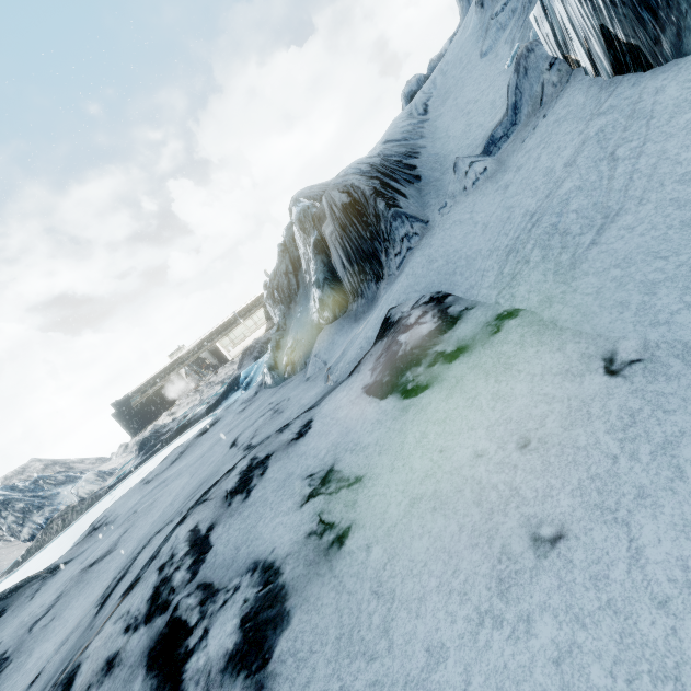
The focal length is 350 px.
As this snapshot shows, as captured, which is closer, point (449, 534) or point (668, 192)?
point (449, 534)

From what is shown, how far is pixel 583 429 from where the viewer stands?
6.42 feet

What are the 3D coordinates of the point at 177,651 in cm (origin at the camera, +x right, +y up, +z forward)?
(-114, -208, 238)

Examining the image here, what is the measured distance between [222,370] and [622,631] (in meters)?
41.0

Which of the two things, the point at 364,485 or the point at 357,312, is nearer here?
the point at 364,485

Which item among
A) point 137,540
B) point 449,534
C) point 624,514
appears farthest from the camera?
point 137,540

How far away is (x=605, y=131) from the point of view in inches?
144

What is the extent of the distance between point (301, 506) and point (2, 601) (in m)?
11.1

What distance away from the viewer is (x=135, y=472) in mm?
19740

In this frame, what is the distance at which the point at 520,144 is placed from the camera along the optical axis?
543cm

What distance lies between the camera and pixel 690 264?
2170 millimetres

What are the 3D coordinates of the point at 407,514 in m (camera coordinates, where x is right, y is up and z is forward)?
(0.41, -1.11, 2.30)

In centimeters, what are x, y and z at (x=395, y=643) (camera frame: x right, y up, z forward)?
(24, -142, 167)

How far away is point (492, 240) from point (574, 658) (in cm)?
430

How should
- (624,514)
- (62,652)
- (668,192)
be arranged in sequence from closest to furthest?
1. (624,514)
2. (668,192)
3. (62,652)

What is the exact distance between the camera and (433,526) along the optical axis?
211cm

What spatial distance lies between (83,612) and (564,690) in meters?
7.12

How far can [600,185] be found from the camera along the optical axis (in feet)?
10.8

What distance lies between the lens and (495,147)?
6073 mm

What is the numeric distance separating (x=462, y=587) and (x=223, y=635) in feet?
5.26

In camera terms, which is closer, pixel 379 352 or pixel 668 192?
pixel 668 192

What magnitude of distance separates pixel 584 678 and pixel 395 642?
80 centimetres

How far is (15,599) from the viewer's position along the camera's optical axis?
27.6 feet
